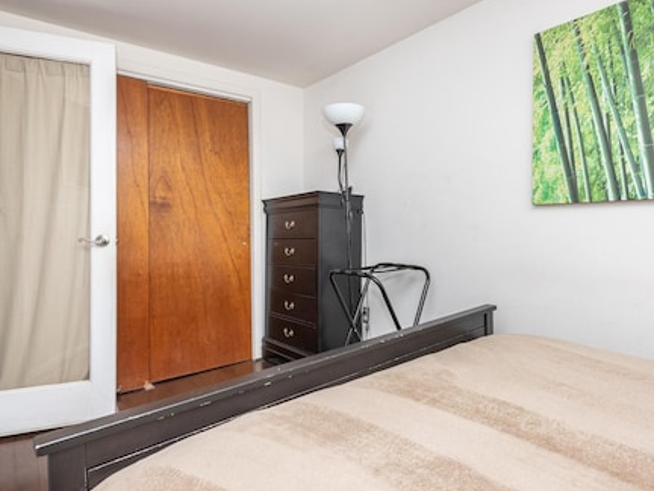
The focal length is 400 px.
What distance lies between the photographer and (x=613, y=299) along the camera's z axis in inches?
68.5

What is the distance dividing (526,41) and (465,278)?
1205 millimetres

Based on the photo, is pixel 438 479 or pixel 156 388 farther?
pixel 156 388

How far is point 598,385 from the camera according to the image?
1157 millimetres

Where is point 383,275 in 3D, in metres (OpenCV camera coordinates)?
(0.36, 0.18, 2.70)

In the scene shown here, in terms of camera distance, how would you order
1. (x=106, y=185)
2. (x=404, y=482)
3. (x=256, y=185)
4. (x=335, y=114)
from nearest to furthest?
(x=404, y=482) < (x=106, y=185) < (x=335, y=114) < (x=256, y=185)

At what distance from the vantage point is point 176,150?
270 centimetres

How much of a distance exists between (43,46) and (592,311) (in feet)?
9.42

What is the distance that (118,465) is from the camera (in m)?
0.79

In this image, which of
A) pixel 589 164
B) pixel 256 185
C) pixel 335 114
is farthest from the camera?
pixel 256 185

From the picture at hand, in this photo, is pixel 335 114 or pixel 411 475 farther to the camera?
pixel 335 114

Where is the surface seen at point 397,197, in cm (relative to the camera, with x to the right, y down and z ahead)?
(44, -31, 257)

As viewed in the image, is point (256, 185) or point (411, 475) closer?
point (411, 475)

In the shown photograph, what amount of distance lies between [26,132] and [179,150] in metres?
0.93

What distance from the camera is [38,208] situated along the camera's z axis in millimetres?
1993

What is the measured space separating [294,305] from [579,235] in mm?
1696

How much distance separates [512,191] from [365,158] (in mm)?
1035

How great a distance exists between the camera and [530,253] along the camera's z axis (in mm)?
1972

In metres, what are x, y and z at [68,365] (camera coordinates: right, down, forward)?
(-1.37, 0.63, 2.09)

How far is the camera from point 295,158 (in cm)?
326

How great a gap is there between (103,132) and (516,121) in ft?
6.98

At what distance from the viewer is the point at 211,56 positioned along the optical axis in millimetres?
2650

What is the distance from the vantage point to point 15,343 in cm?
197
